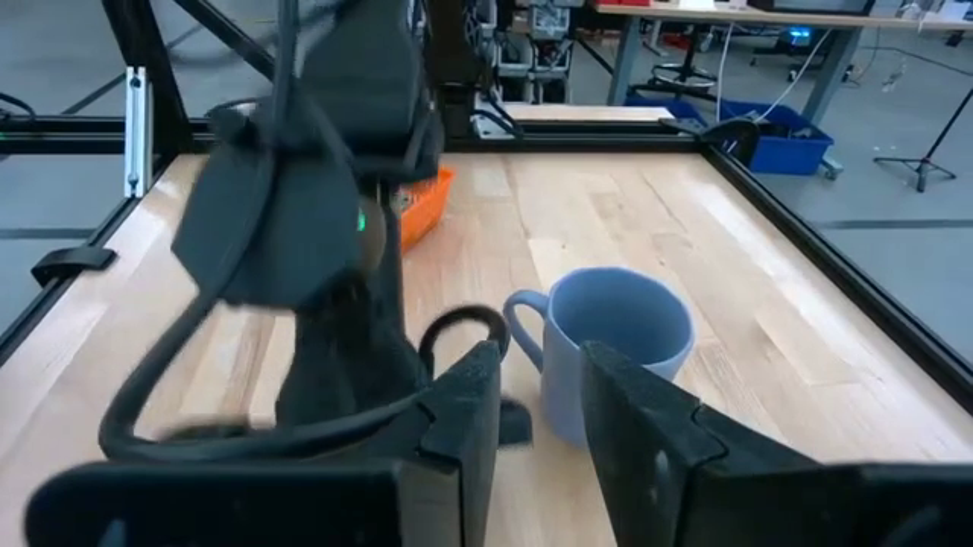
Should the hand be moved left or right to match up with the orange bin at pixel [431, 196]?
The orange bin at pixel [431, 196]? left.
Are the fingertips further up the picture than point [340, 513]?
Yes.
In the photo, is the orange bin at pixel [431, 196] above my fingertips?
Yes.
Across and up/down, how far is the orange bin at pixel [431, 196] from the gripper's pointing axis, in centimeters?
In the gripper's own frame, pointing the fingers straight at the orange bin at pixel [431, 196] calls for a shift of 6.8 cm to the left and 4.0 cm down.
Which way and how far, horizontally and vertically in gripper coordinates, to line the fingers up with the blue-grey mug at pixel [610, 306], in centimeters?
Move 7.1 cm to the right and 8.0 cm down.
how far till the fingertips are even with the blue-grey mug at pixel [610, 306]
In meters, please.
The blue-grey mug at pixel [610, 306]: 0.211 m.
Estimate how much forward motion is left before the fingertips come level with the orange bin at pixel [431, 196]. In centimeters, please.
38.3 cm.
